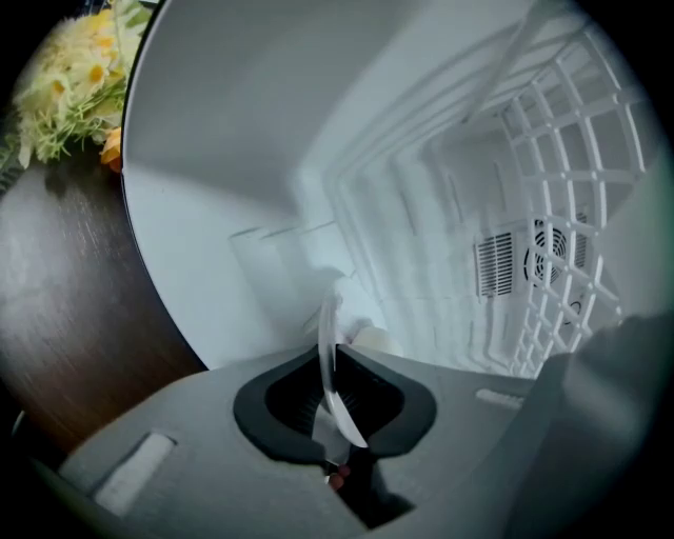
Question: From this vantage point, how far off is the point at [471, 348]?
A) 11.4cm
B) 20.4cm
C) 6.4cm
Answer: B) 20.4cm

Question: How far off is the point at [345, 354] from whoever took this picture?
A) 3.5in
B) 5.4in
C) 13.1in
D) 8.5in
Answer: A) 3.5in

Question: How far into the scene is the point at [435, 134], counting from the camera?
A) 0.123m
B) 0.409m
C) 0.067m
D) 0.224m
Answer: A) 0.123m

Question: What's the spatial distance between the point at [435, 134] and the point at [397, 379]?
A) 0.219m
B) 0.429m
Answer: A) 0.219m

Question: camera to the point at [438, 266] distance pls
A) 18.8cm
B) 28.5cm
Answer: A) 18.8cm

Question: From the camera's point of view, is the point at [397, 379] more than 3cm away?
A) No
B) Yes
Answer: B) Yes

